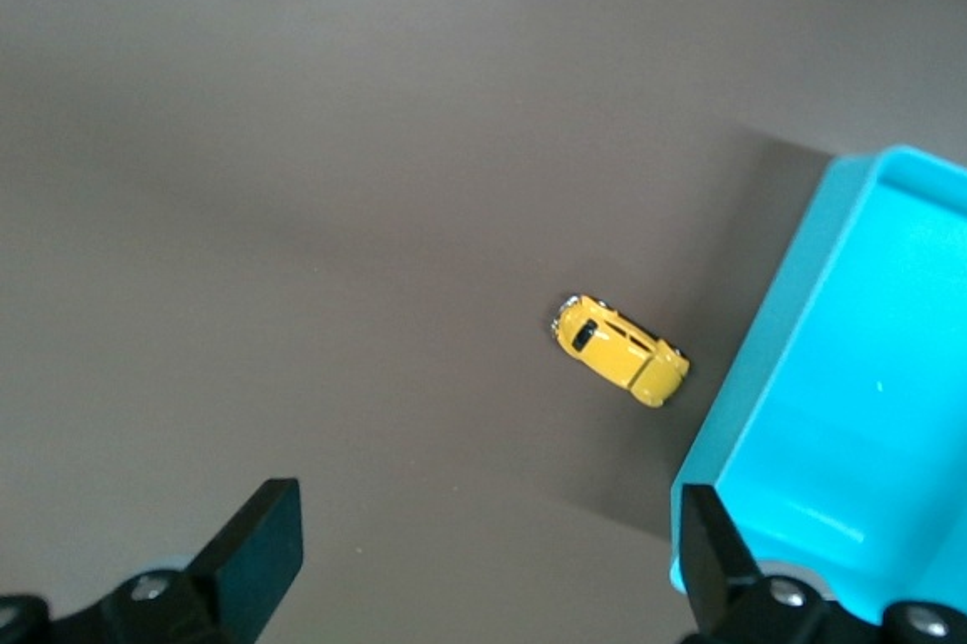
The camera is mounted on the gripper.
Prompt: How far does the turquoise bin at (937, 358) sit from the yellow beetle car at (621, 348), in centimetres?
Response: roughly 24.3 centimetres

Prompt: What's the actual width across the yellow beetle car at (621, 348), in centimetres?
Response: roughly 4.7 centimetres

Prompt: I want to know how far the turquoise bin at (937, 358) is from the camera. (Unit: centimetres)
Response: roughly 48.9 centimetres

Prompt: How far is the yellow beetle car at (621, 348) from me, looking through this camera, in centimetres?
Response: roughly 47.6 centimetres

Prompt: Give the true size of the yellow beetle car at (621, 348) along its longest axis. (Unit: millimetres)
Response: roughly 108 millimetres

